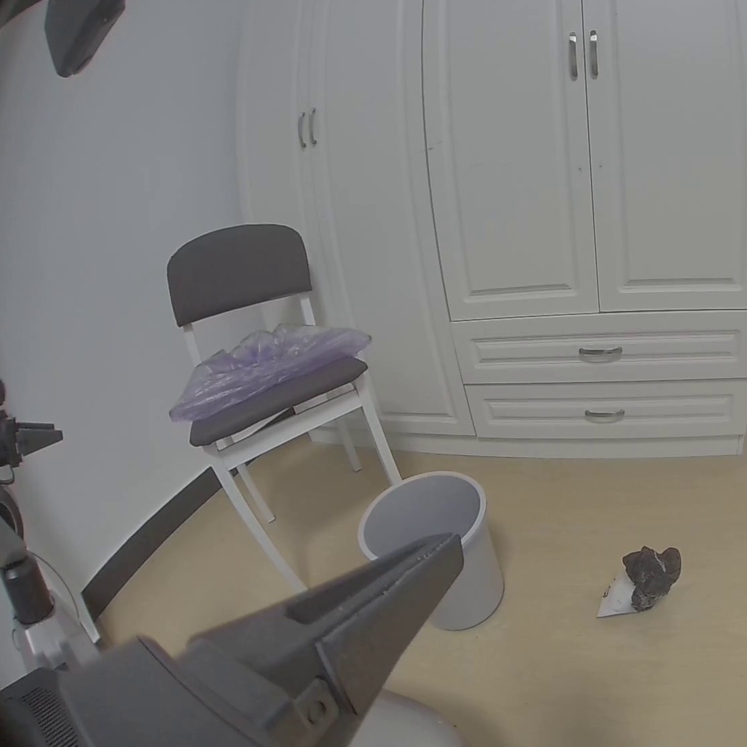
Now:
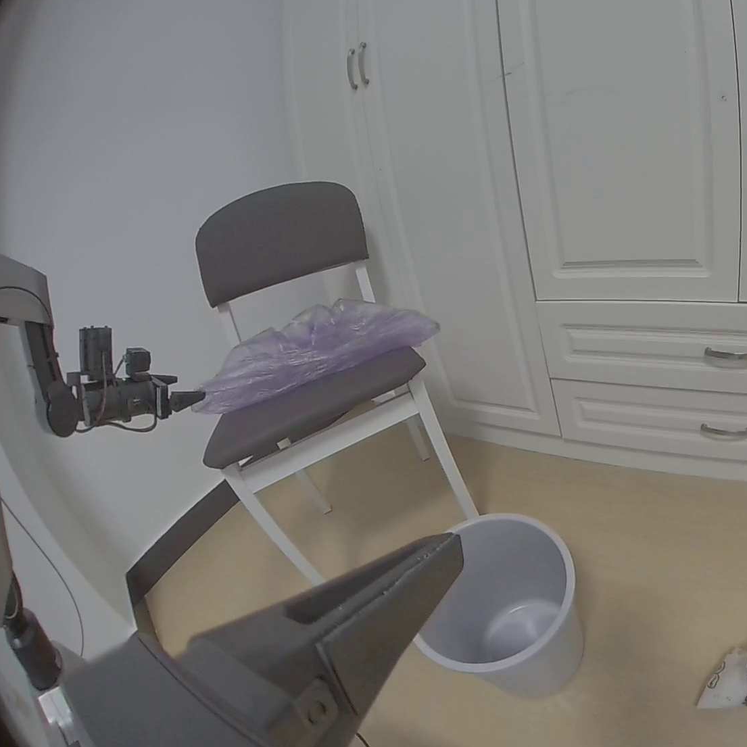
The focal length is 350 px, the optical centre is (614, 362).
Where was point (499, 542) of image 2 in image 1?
[428, 500]
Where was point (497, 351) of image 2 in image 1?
[420, 365]
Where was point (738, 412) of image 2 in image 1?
[612, 398]
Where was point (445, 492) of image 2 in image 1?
[379, 492]
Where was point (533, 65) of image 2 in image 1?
[449, 143]
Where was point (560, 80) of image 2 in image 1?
[468, 155]
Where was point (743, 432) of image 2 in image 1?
[618, 413]
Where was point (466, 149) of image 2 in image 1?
[396, 203]
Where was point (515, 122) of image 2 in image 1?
[434, 185]
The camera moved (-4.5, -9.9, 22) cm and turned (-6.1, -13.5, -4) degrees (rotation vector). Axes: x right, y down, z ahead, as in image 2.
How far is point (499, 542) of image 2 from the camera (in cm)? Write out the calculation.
In image 1: (428, 500)
Lens distortion: too large to triangulate
Depth: about 48.4 cm
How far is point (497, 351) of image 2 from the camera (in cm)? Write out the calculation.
In image 1: (420, 365)
Lens distortion: too large to triangulate
Depth: about 80.9 cm
